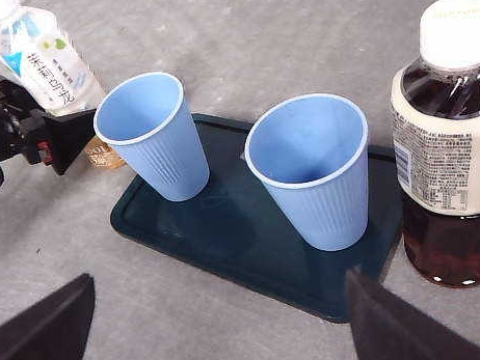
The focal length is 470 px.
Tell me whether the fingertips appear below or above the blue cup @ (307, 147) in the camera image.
below
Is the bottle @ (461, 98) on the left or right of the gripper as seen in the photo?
right
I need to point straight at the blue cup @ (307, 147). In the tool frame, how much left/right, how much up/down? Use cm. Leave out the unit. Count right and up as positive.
6.8, -4.1
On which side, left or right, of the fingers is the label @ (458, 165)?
right
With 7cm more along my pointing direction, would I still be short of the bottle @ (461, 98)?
yep
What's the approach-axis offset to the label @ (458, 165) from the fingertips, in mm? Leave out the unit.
112
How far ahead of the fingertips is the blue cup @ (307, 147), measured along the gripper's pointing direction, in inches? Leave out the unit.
9.7
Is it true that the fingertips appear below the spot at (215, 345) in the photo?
nope
